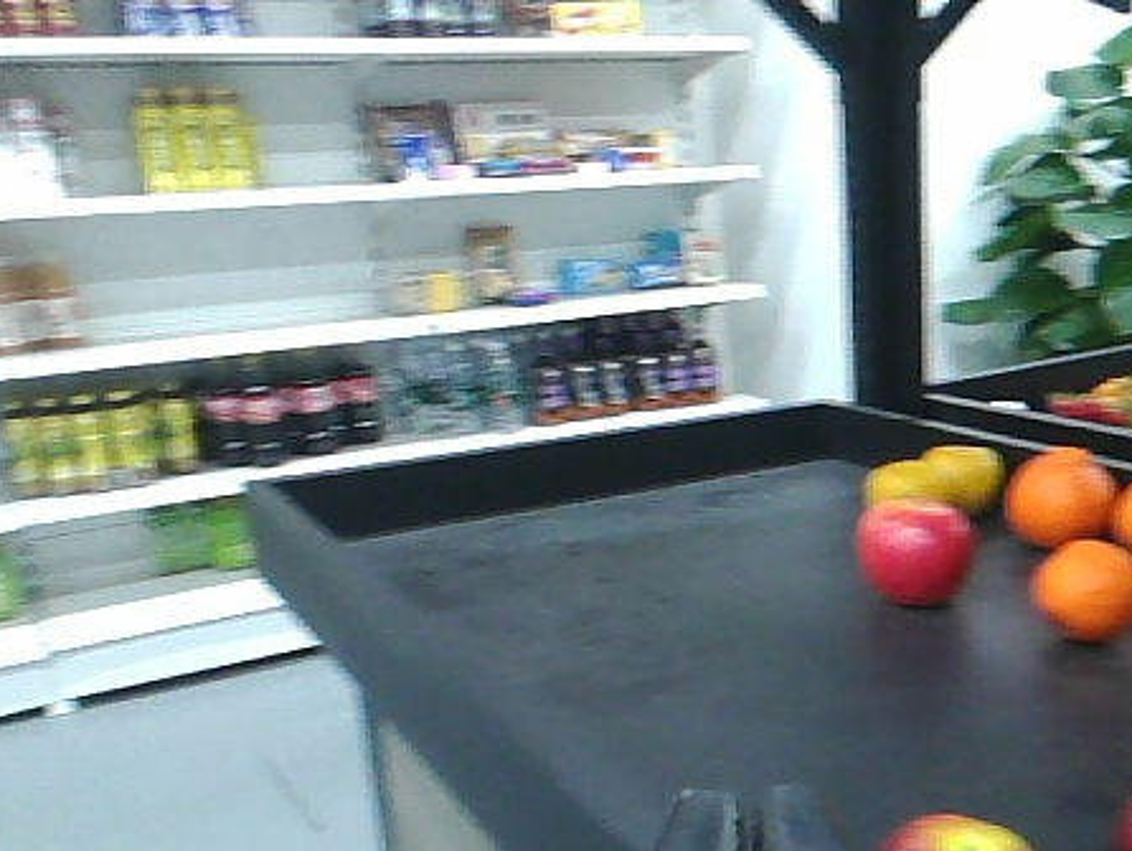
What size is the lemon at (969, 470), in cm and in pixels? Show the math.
Actual size ≈ 7.0 cm
Edge pixels: (952, 445), (991, 502)
Apparent size = √((991 − 952)² + (502 − 445)²) = 69 px
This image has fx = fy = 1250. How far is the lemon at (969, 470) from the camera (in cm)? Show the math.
Distance = focal length × actual size ÷ apparent size = 1250 × 7.0 ÷ 69 = 126.8 cm
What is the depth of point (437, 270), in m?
3.141
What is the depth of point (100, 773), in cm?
234.1
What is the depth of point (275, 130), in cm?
288.4
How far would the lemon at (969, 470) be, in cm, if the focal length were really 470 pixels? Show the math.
Distance = focal length × actual size ÷ apparent size = 470 × 7.0 ÷ 69 = 47.7 cm
